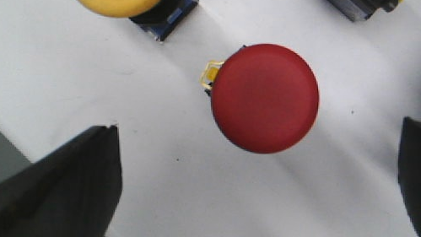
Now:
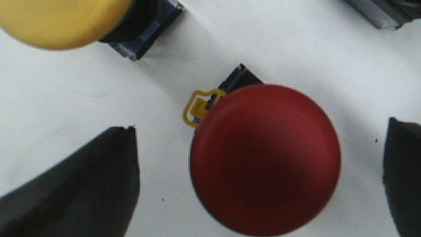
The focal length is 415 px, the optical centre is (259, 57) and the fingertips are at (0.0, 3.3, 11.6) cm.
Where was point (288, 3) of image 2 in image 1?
[280, 1]
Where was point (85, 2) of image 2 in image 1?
out of view
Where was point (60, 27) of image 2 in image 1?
out of view
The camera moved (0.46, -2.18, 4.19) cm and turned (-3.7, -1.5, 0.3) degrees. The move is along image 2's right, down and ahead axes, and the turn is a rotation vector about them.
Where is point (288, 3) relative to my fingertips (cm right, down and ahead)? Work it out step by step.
Same point in image 1: (280, 1)
Lens distortion: small
Without the rotation = (280, 1) rotated by (3.7, 1.5, -0.3) degrees = (291, -27)
Shift in y = -27 - 3 = -30 px
Pixels from centre = -27 - 57 = -84 px
Depth = (focal length × move down - pixels from centre × move ahead) / shift = (415 × (-2.18) - (-84) × 4.19) / (-30) = (-904.7 - (-351.96)) / (-30) = -552.74 / (-30) = 18.4 cm
Right of the camera = (x - centre x) × depth / focal length = (288 - 259) × 18.4 / 415 = 1.3 cm
Down from the camera = (y - centre y) × depth / focal length = (3 - 57) × 18.4 / 415 = -2.4 cm
From the fingertips = (right, down, depth) - fingertips = (1.3, -2.4, 18.4) - (0.0, 3.3, 11.6) = (1.3, -5.7, 6.8) cm
If I closed now, would that point be between the fingertips? no
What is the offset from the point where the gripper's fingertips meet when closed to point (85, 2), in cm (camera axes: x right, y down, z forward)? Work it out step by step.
Same point in image 1: out of view, so can't triangulate
Depth by eye ≈ 10.3 cm
Right of the camera = (x - centre x) × depth / focal length = (85 - 259) × 10.3 / 415 = -4.3 cm
Down from the camera = (y - centre y) × depth / focal length = (2 - 57) × 10.3 / 415 = -1.4 cm
From the fingertips = (right, down, depth) - fingertips = (-4.3, -1.4, 10.3) - (0.0, 3.3, 11.6) = (-4.3, -4.7, -1.3) cm
If I closed now, would that point be between the fingertips? no
